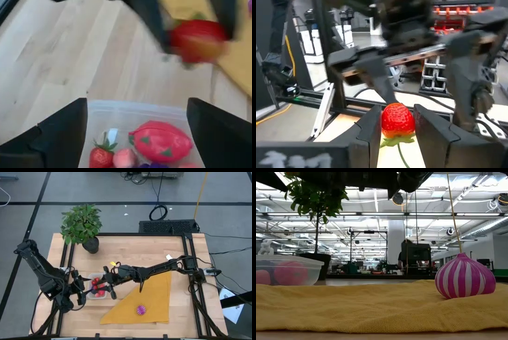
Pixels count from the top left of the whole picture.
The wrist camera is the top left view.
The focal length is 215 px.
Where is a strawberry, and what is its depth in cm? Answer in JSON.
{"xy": [197, 40], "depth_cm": 8.5}
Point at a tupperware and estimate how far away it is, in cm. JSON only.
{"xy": [93, 109], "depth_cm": 28.8}
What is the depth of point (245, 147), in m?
0.065
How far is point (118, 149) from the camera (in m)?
0.294
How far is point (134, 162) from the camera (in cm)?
25.6
